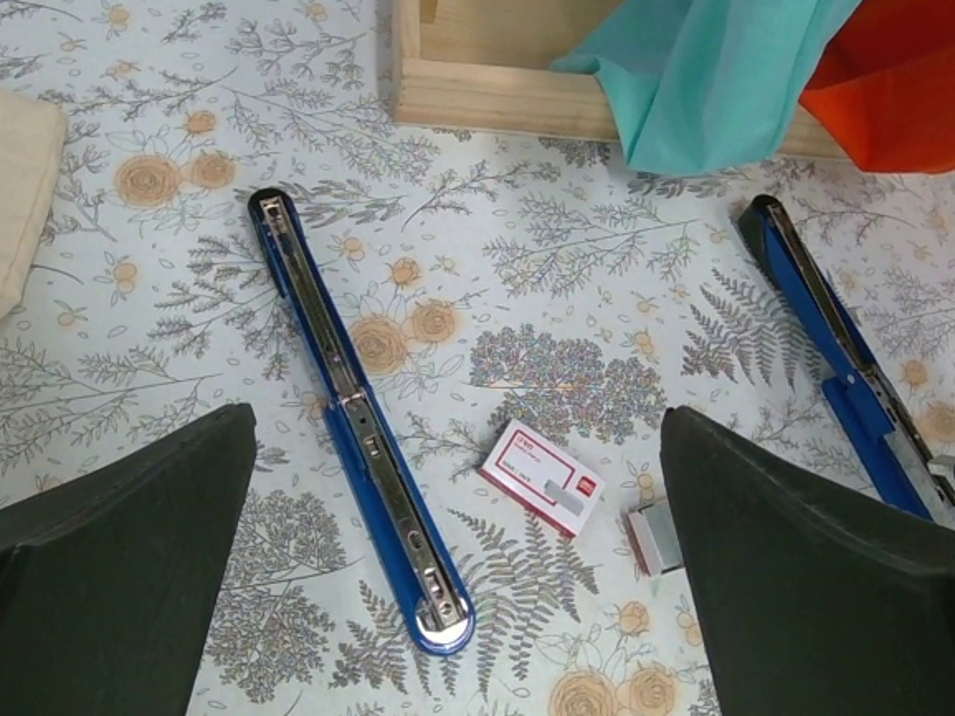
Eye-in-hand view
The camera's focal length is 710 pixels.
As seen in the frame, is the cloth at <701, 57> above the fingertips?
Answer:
Yes.
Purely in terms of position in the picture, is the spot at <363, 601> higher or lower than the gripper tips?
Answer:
In the picture, the spot at <363, 601> appears lower than the gripper tips.
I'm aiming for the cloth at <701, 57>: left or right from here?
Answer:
Right, that's it.
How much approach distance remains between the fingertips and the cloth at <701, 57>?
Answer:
Estimated 13.2 in.
